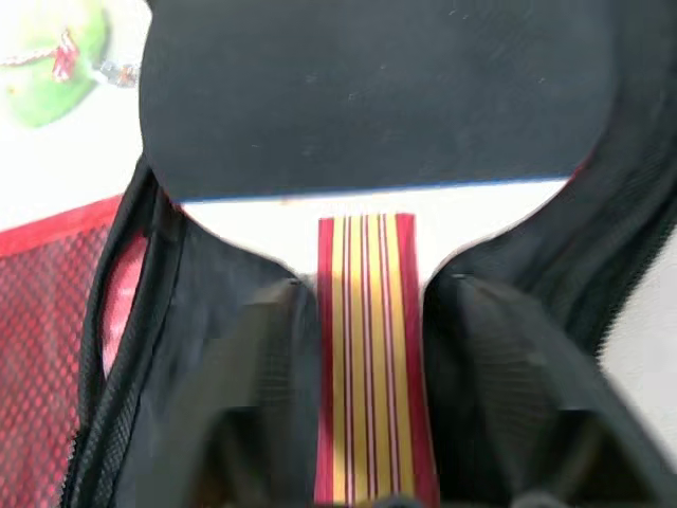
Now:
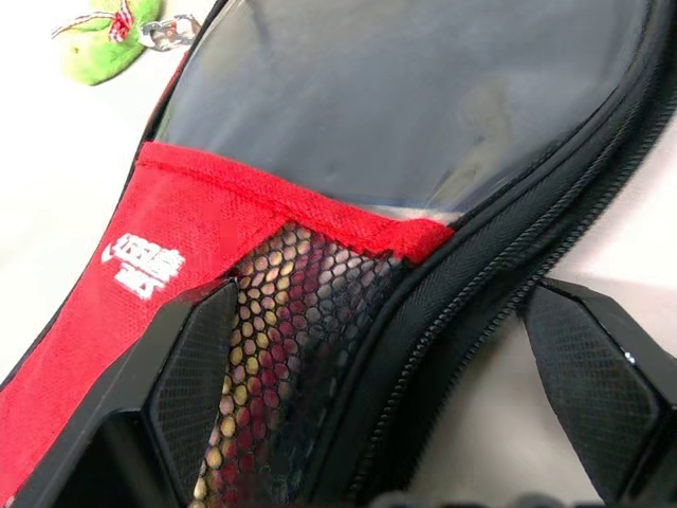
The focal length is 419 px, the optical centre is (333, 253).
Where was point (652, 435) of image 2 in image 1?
on the gripper
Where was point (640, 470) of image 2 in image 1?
on the gripper
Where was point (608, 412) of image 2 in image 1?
on the gripper
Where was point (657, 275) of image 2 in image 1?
out of view
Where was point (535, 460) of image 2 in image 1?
out of view
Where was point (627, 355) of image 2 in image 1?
on the gripper
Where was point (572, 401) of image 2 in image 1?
on the gripper
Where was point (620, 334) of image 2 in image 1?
on the gripper
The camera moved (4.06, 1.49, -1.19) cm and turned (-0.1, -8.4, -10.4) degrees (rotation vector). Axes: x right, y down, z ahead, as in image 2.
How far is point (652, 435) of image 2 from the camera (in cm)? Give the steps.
Match in image 1: it moves with the camera, so can't triangulate
Estimated depth ~ 6.1 cm
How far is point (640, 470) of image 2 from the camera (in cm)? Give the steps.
Match in image 1: it moves with the camera, so can't triangulate
Estimated depth ~ 6.3 cm
